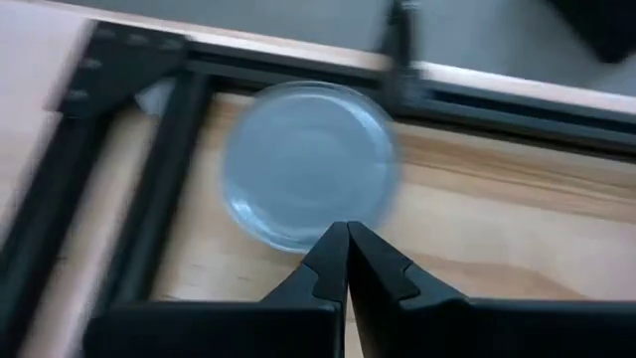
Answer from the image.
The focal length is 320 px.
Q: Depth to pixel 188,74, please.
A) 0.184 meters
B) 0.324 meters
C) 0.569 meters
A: A
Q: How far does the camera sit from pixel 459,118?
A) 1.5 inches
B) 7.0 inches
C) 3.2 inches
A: B
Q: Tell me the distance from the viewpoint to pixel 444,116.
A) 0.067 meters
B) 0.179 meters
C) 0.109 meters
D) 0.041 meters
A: B
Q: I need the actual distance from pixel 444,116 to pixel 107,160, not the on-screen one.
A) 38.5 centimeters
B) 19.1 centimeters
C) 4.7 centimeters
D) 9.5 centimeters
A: B
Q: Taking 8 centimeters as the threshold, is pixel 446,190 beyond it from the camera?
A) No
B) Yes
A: B
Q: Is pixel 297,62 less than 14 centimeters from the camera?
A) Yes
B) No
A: B
